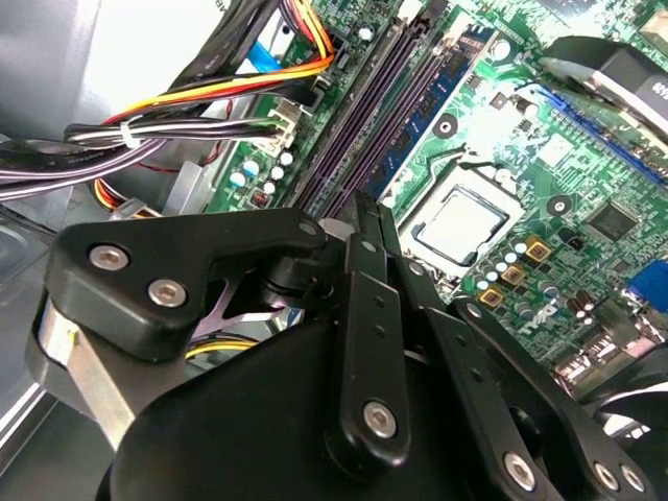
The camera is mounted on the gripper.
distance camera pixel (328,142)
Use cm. About 19.6cm
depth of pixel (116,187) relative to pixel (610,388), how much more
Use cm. About 3.1cm
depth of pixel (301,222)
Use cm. About 11.9cm
